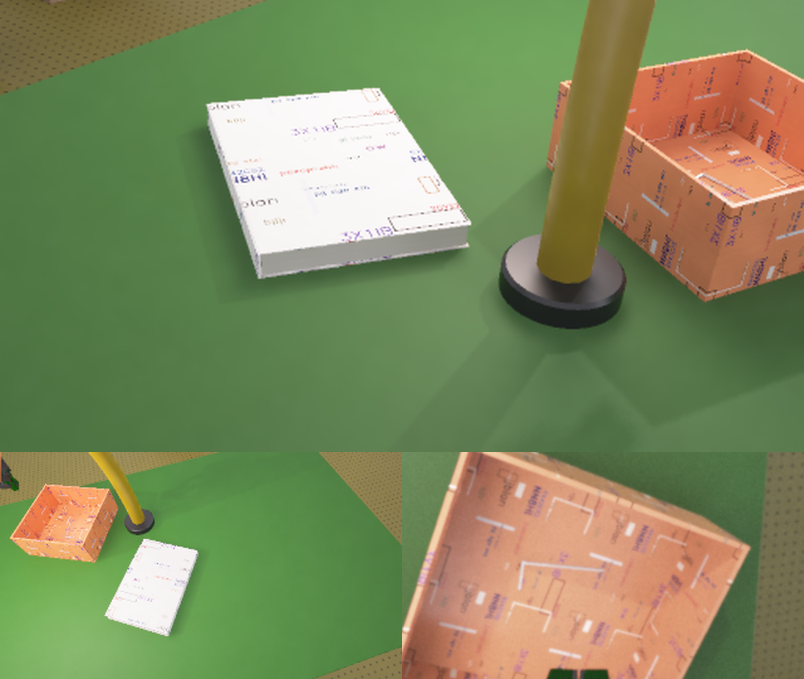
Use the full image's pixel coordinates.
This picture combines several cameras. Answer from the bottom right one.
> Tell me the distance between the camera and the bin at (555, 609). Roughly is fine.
Around 15 inches
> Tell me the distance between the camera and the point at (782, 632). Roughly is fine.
Around 59 inches
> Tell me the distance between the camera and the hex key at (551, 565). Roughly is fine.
Around 14 inches
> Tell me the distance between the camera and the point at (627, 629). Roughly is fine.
Around 16 inches
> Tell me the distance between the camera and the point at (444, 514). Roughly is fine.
Around 10 inches
